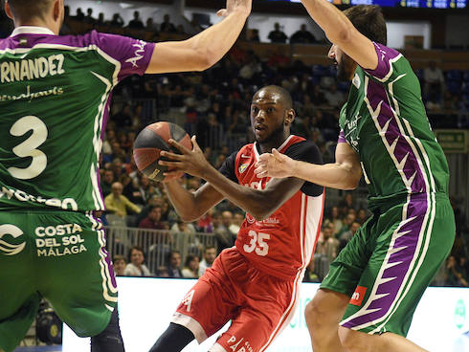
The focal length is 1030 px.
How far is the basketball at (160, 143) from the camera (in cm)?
482.4
